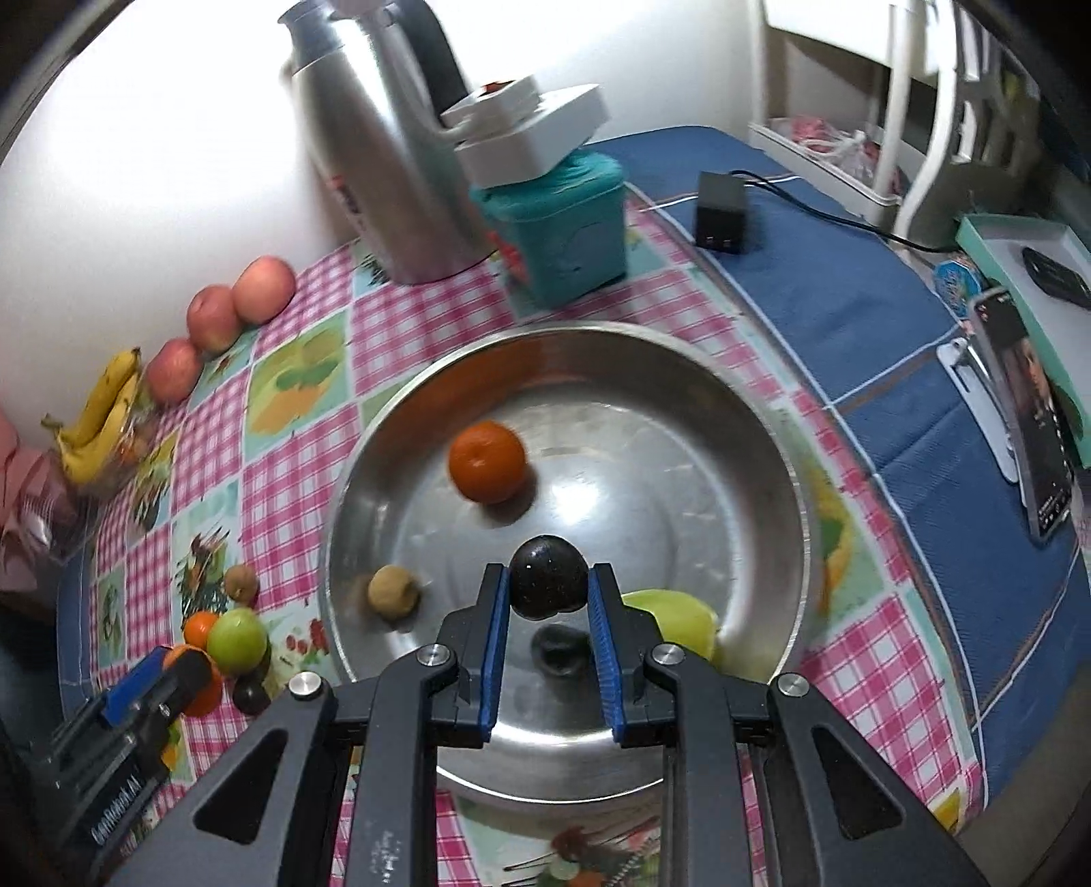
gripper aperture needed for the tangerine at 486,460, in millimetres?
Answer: Something like 39 mm.
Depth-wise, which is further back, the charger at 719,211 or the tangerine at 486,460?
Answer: Probably the charger.
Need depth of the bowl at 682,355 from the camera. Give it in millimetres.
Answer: I'd say 192 mm.
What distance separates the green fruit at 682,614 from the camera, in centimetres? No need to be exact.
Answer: 14 cm, roughly.
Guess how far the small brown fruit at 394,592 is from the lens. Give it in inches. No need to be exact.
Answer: Roughly 7 in.
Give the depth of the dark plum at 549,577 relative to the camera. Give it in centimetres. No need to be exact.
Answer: 12 cm from the camera.
